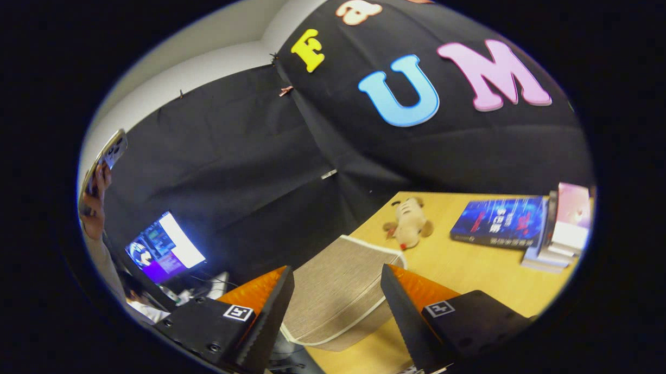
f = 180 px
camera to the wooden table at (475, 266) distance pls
28.9cm.
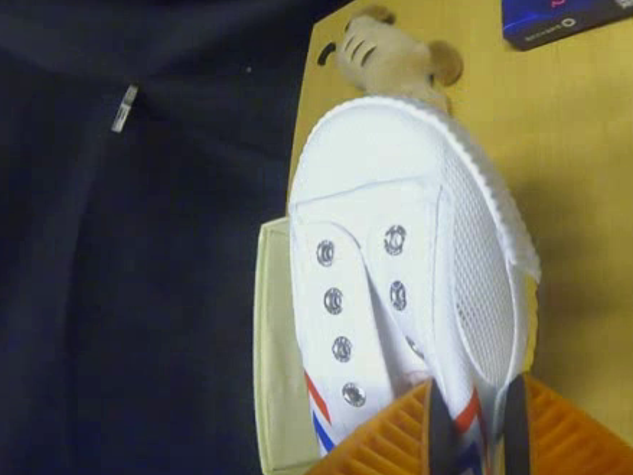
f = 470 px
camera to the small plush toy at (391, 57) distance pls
51.8cm.
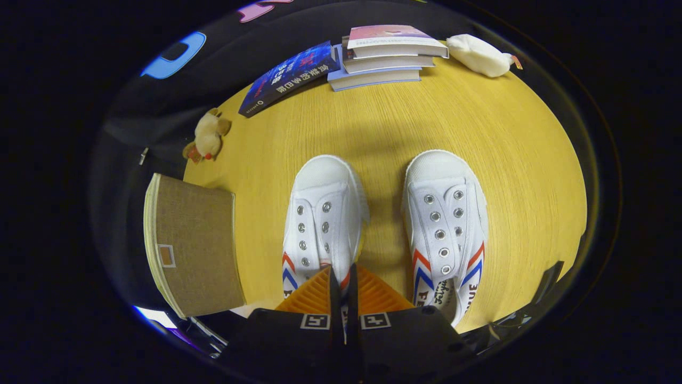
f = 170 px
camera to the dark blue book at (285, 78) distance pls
24.8cm.
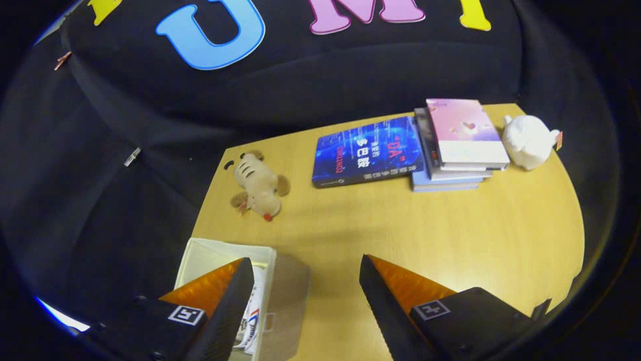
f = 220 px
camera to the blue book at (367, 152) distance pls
51.0cm.
